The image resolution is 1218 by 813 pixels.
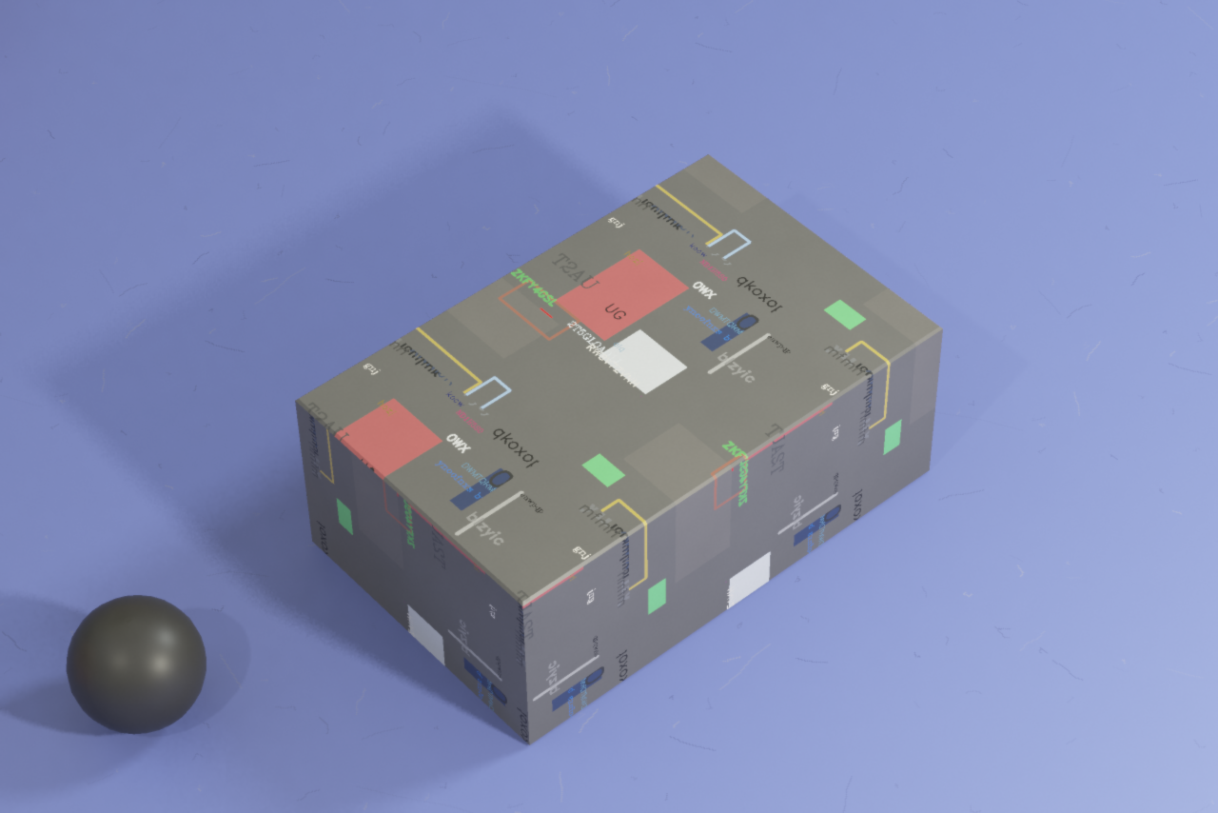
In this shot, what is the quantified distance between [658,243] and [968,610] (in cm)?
14.5

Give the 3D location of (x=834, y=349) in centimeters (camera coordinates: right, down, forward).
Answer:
(6.7, -1.7, 89.9)

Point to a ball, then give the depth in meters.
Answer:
[136, 664], 0.857 meters

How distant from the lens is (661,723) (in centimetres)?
88.5

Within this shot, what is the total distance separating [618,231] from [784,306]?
5.9 centimetres

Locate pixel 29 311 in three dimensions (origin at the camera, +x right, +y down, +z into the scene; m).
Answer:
(-0.191, -0.031, 1.005)

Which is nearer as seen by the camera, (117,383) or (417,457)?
(417,457)

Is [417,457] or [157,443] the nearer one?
[417,457]

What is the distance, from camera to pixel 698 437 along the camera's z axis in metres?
0.875

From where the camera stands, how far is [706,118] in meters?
1.068

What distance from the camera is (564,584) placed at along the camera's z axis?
842 mm

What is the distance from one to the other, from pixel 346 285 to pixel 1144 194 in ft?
0.892

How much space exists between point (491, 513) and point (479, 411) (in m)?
0.040

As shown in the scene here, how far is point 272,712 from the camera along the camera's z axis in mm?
889

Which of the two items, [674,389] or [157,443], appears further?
[157,443]

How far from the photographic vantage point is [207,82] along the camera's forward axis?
1.084 metres

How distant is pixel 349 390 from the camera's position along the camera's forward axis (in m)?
0.890

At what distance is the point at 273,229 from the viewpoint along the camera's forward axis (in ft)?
3.382
